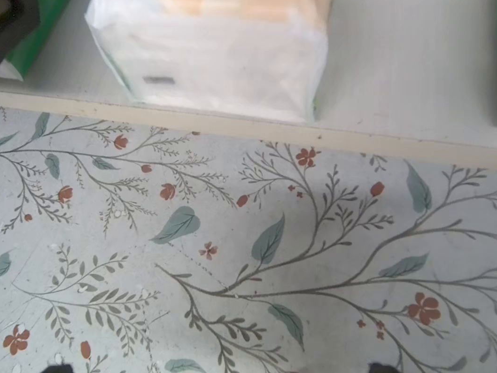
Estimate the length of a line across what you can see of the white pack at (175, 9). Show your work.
Actual span ≈ 8.4 cm
Edge pixels: (91, 0), (326, 26)
Span in the image = √((326 − 91)² + (26 − 0)²) = 236 px
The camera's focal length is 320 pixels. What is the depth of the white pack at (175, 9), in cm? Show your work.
Depth = focal length × actual span ÷ span in the image = 320 × 8.4 ÷ 236 = 11.4 cm
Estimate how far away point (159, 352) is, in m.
0.188
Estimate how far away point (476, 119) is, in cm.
13.7
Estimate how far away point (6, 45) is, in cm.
13.9
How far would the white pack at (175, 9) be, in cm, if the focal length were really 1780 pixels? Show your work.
Depth = focal length × actual span ÷ span in the image = 1780 × 8.4 ÷ 236 = 63.4 cm
